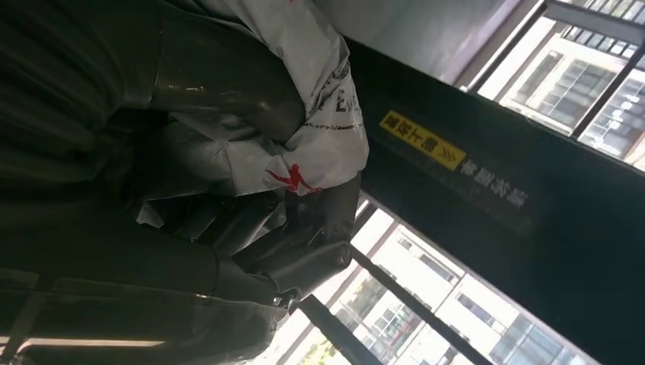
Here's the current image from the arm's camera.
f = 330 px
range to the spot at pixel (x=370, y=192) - 13 in
